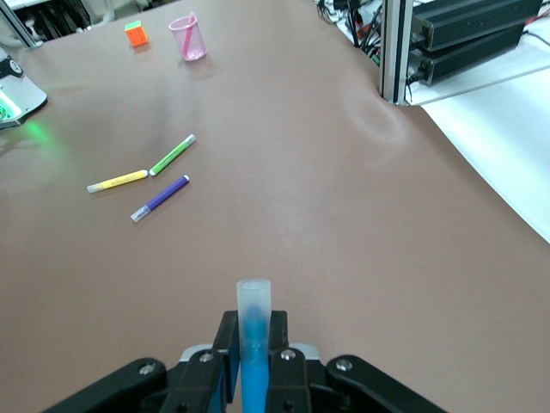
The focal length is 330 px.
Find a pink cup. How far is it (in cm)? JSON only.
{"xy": [186, 30], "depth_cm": 97.8}
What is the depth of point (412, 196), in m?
0.54
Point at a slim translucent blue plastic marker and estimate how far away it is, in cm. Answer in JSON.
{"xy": [253, 292], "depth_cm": 15.0}
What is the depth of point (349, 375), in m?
0.10
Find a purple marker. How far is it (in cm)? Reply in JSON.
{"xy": [184, 180], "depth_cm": 65.6}
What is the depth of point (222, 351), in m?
0.12
